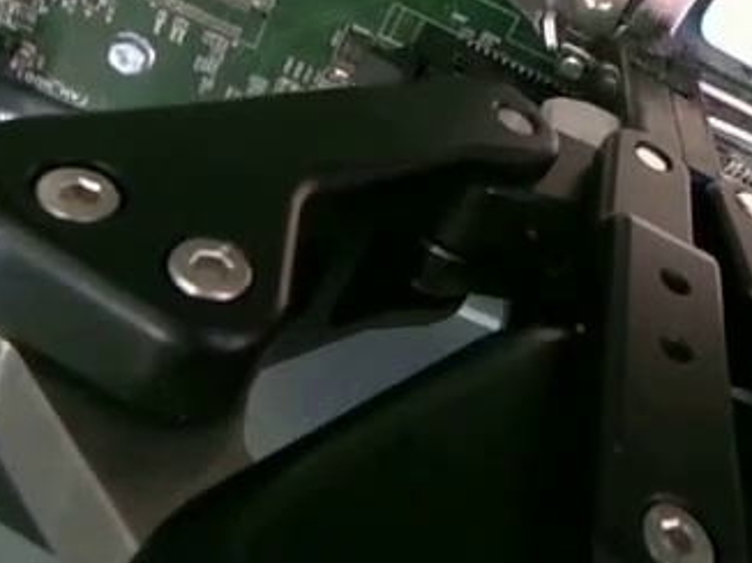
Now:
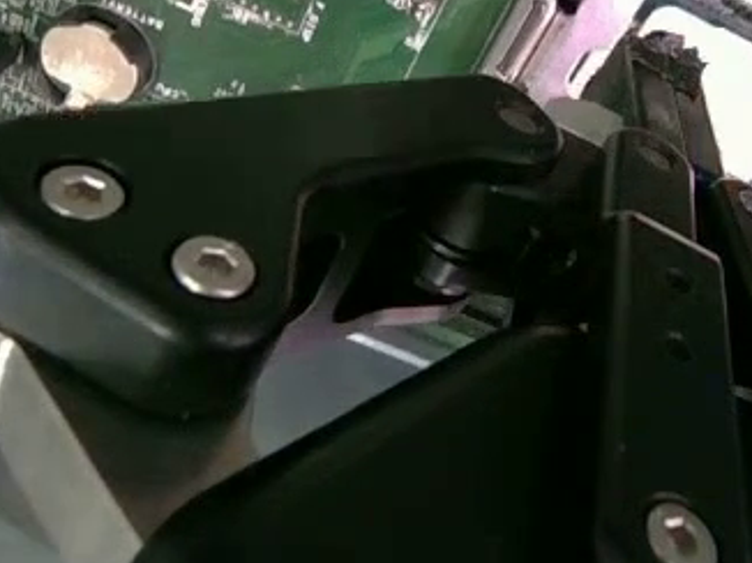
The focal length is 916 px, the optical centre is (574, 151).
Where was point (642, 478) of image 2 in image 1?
on the gripper
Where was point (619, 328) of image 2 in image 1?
on the gripper
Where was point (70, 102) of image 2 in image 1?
out of view
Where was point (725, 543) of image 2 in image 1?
on the gripper
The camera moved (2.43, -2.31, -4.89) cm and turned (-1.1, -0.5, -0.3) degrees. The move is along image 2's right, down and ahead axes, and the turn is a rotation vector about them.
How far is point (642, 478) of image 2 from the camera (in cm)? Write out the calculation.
In image 1: it moves with the camera, so can't triangulate
Depth by eye ≈ 6.7 cm
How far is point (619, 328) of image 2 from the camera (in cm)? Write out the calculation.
In image 1: it moves with the camera, so can't triangulate
Depth by eye ≈ 8.2 cm
